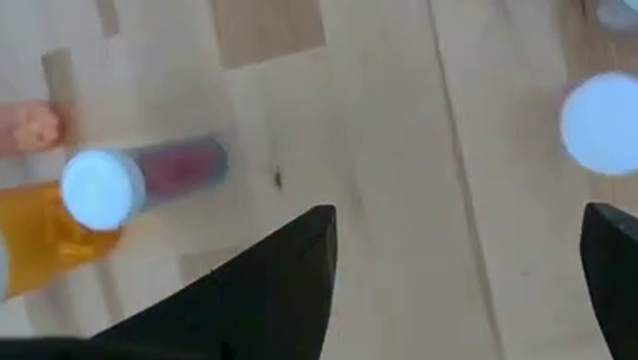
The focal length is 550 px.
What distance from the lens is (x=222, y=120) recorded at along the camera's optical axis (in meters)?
0.242

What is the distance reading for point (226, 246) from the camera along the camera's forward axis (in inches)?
9.92

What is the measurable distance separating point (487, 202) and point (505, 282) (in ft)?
0.106

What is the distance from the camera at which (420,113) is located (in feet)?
0.689

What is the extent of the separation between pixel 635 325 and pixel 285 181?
17.0 cm

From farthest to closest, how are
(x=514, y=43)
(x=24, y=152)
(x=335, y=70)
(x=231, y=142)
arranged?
(x=24, y=152)
(x=231, y=142)
(x=335, y=70)
(x=514, y=43)

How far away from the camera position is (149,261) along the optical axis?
0.878ft

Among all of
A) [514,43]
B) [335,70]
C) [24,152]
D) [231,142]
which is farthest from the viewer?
[24,152]

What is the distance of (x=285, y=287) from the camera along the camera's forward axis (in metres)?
0.079

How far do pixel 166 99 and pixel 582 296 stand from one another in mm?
188

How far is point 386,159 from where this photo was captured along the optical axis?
0.717 feet

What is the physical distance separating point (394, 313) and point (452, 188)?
0.057m

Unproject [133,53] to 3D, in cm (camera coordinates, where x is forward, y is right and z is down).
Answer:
(25.1, -7.8, -5.5)

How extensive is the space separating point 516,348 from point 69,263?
0.610 ft

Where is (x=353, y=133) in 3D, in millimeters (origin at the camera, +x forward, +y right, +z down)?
(222, 15, -18)

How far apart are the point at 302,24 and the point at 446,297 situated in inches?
4.83

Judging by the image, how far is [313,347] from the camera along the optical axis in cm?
9.3

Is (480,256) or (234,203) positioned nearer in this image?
(480,256)

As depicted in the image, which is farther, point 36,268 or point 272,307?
point 36,268

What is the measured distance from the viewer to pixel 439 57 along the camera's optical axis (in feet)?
0.669

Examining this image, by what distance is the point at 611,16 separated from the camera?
0.524 feet

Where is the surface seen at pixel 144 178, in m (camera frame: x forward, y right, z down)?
(0.196, -0.056, -0.001)
